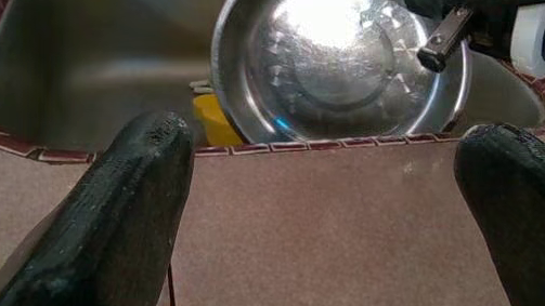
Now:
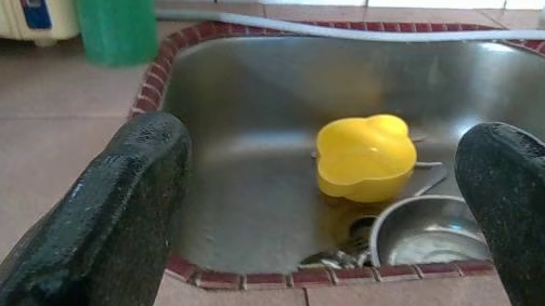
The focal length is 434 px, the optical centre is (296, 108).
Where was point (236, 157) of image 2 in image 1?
[108, 82]
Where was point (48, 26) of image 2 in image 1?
out of view
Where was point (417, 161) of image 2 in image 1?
hidden
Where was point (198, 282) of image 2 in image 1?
[41, 157]
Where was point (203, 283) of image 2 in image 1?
[46, 158]
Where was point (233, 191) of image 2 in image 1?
[103, 116]
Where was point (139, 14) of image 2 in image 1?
out of view
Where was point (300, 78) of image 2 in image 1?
[177, 1]
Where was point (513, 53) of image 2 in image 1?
out of view
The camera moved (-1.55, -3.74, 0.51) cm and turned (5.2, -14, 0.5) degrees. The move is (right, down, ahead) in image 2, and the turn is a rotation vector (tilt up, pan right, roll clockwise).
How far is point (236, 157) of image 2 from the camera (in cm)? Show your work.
In image 1: (108, 82)
Lens distortion: small
Corrected for the turn = (108, 82) rotated by (-5.2, 14, -0.5) degrees = (224, 123)
Disparity in y = 123 - 157 = -34 px
Pixels from centre = 123 - 108 = 15 px
Depth = (focal length * move down - pixels from centre * move ahead) / disparity = (434 * (-3.74) - 15 * 0.51) / (-34) = (-1623.16 - 7.65) / (-34) = -1630.81 / (-34) = 48.0 cm
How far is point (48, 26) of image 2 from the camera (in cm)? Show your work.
In image 1: out of view, so can't triangulate
Depth ≈ 33.6 cm
